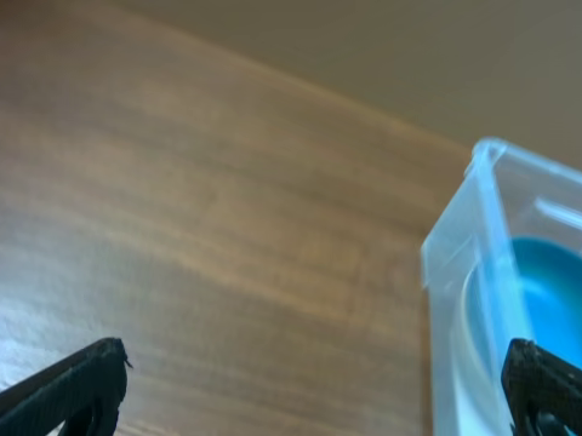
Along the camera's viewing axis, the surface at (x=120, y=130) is 434 mm out.
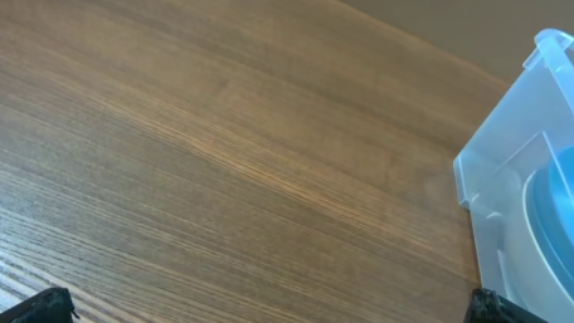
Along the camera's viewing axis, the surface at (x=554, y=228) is 265 mm out.
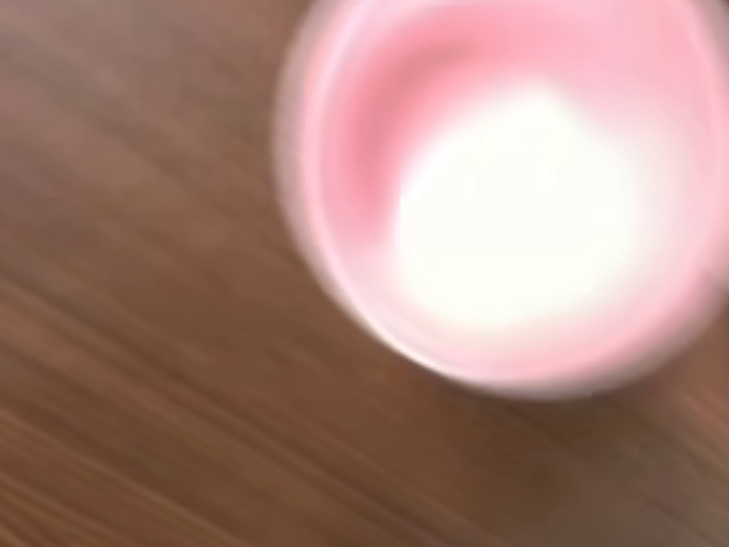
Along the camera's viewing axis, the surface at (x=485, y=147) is 239 mm out.
